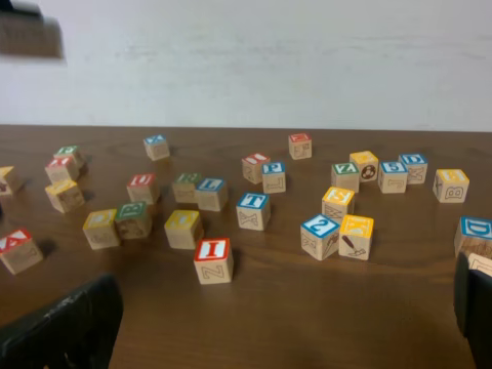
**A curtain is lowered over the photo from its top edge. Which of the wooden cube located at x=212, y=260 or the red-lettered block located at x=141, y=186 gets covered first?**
the red-lettered block

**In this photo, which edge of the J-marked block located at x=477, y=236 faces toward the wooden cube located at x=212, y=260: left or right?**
left

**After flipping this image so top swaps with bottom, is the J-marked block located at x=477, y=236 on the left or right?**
right

